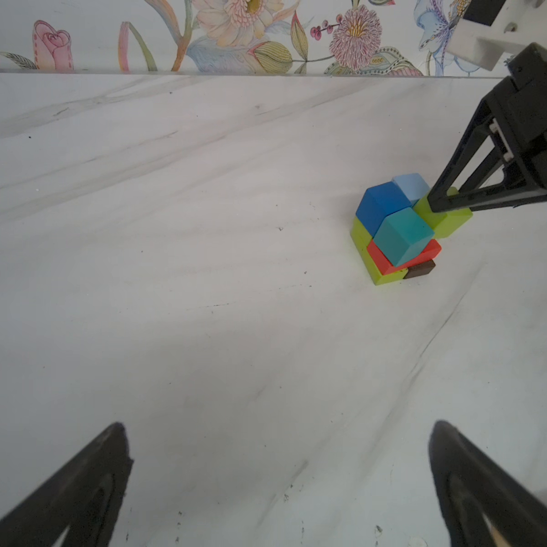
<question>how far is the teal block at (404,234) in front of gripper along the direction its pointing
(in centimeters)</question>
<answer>16.6cm</answer>
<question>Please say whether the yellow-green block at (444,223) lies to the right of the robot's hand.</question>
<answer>yes</answer>
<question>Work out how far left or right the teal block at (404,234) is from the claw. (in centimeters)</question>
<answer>right 10.2cm</answer>
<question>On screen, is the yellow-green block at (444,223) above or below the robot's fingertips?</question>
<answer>above</answer>
